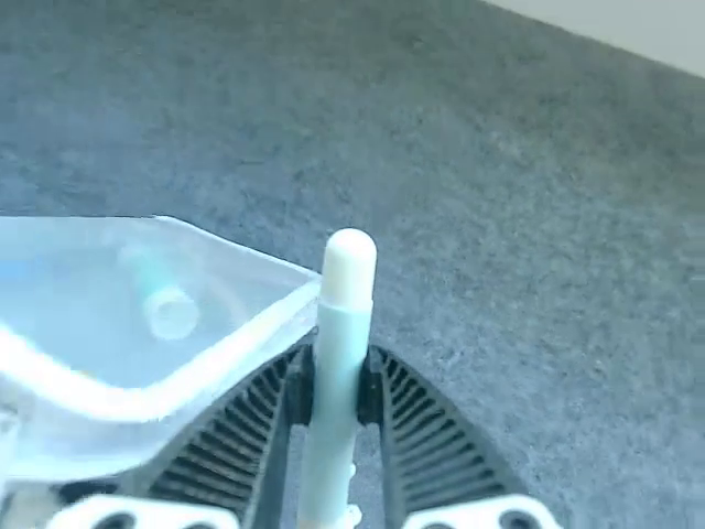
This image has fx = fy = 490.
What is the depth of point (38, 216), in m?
0.31
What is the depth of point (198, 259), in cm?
30.1
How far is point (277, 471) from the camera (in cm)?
9.6
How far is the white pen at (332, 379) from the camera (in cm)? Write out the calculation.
Physical size ≈ 1.1 cm
Endpoints: (314, 377), (359, 382)
Size in the image = √((359 − 314)² + (382 − 377)²) = 45 px
Depth = focal length × physical size ÷ size in the image = 490 × 1.1 ÷ 45 = 12.0 cm
